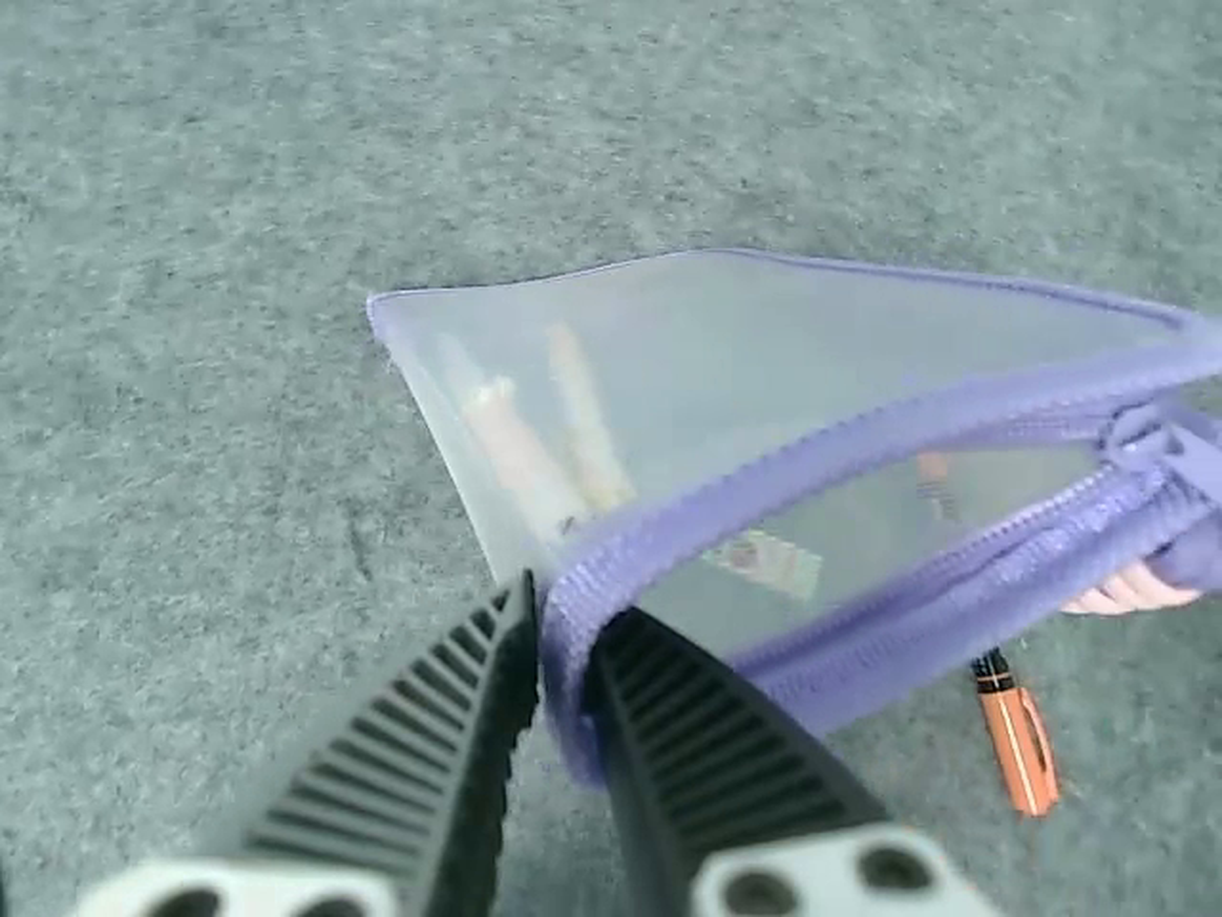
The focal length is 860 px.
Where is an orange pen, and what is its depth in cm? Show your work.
Location: (1016, 726)
Edge pixels: (993, 740), (1041, 725)
Apparent size = √((1041 - 993)² + (740 - 725)²) = 50 px
True size ≈ 1.7 cm
Distance from the camera = focal length × true size / apparent size = 860 × 1.7 / 50 = 29.2 cm
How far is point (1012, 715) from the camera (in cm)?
29.1
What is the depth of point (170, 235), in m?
0.291
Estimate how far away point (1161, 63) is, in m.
0.358
